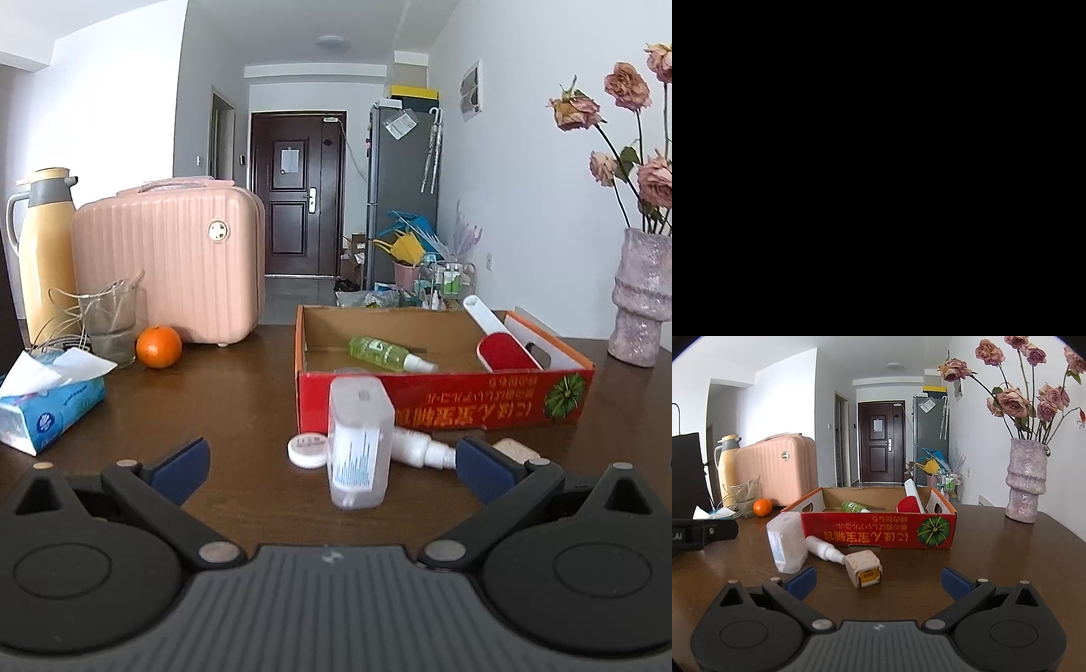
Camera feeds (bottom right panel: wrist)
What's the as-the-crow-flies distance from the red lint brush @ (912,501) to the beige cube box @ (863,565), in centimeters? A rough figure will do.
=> I get 21 cm.
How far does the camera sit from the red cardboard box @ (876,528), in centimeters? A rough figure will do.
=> The depth is 34 cm.
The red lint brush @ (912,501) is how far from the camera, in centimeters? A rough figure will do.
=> Maybe 41 cm.
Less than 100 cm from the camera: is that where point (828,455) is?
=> No.
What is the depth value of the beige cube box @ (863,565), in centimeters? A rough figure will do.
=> About 25 cm from the camera.
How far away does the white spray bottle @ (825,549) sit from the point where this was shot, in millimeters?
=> Depth: 306 mm.
